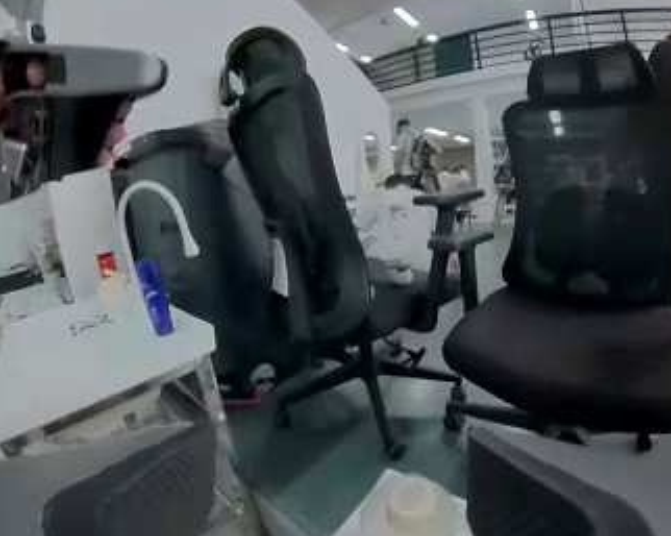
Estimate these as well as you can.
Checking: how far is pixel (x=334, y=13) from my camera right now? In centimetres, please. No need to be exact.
Roughly 547 cm.

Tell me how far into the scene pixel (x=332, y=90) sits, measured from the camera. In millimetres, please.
Roughly 3321 mm.

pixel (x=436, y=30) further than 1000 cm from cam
nope

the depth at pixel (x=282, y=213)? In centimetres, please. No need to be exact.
Roughly 81 cm from the viewpoint.

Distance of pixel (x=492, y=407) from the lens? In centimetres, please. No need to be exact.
Maybe 82 cm.

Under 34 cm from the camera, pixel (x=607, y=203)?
nope

